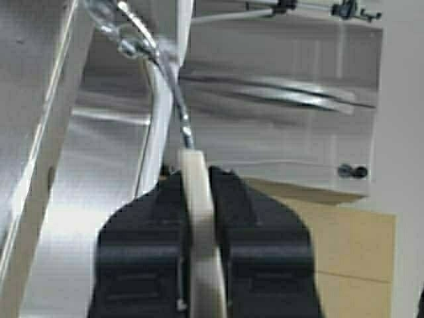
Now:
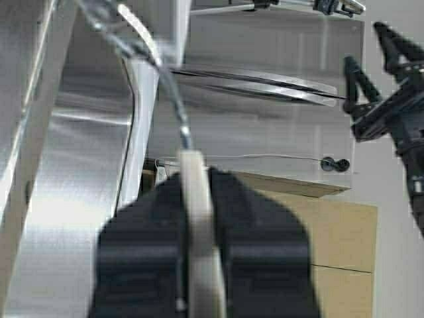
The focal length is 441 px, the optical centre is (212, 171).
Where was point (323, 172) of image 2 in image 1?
[339, 178]
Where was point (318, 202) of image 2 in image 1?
[334, 209]
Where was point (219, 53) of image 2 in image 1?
[235, 59]
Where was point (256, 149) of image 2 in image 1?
[271, 155]
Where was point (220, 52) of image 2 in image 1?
[235, 58]
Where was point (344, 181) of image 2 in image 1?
[361, 187]
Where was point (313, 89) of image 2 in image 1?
[327, 95]
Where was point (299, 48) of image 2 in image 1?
[315, 54]
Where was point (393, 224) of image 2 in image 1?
[411, 233]
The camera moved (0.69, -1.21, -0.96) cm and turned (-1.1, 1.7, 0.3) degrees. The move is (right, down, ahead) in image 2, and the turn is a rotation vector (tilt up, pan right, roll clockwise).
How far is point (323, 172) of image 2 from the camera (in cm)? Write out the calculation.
In image 1: (339, 178)
Lens distortion: small
Corrected for the turn = (339, 178) rotated by (1.1, -1.7, -0.3) degrees = (325, 169)
Disparity in y = 169 - 172 = -3 px, too small to triangulate
Depth by eye ≈ 194.6 cm
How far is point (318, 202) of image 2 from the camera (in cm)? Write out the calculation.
In image 1: (334, 209)
Lens distortion: small
Corrected for the turn = (334, 209) rotated by (1.1, -1.7, -0.3) degrees = (320, 200)
Disparity in x = 320 - 318 = 2 px, too small to triangulate
Depth by eye ≈ 233.1 cm
